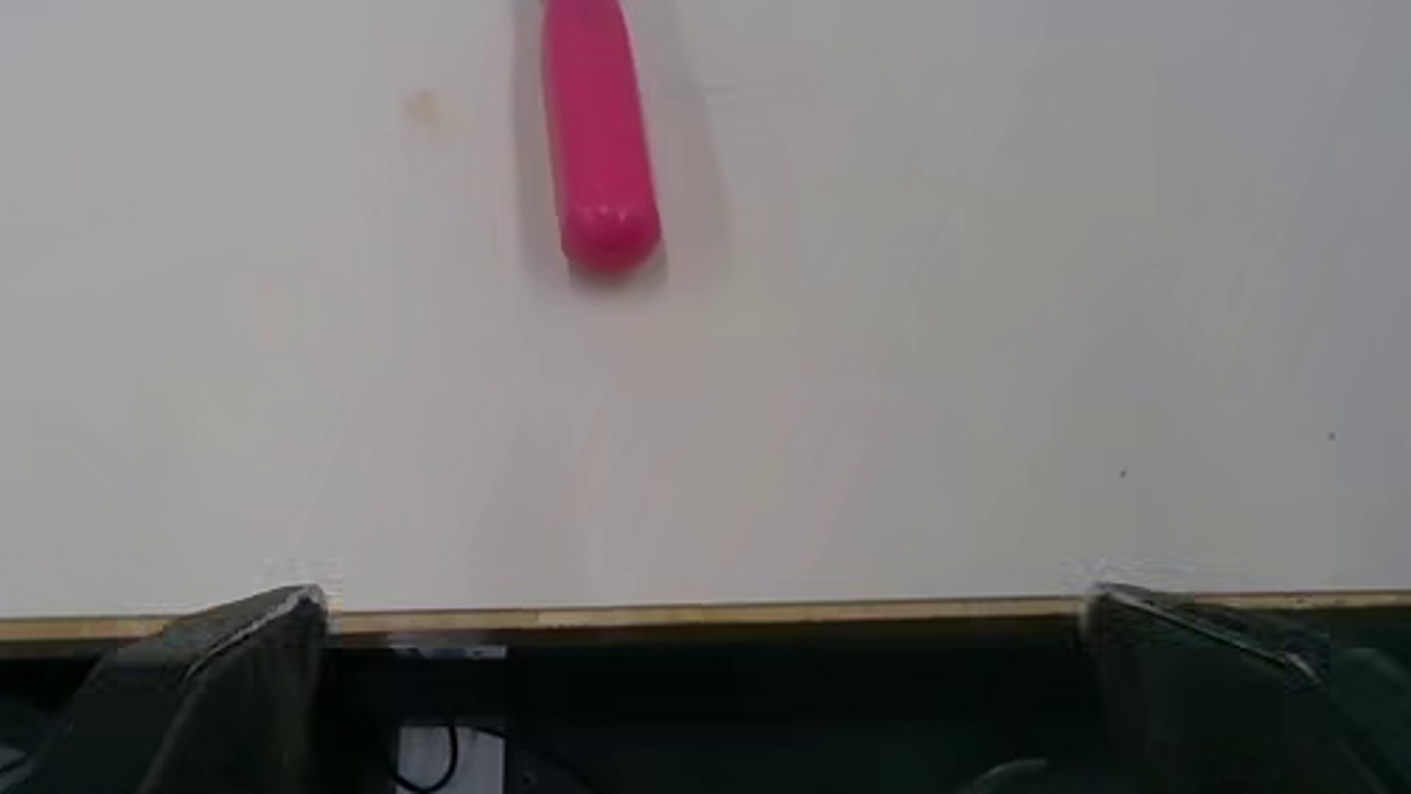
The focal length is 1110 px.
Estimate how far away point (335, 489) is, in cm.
22.1
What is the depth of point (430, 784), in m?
0.871
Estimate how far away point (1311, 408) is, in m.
0.231
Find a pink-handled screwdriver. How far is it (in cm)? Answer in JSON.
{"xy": [607, 217], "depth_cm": 22.0}
